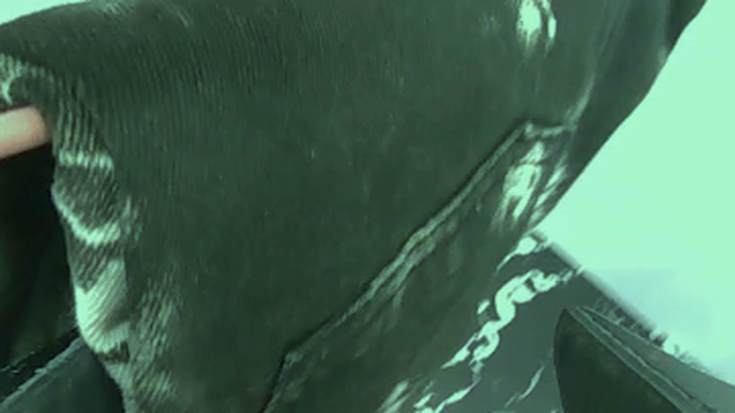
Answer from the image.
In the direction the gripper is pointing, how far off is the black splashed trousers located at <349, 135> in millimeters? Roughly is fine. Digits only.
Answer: 9
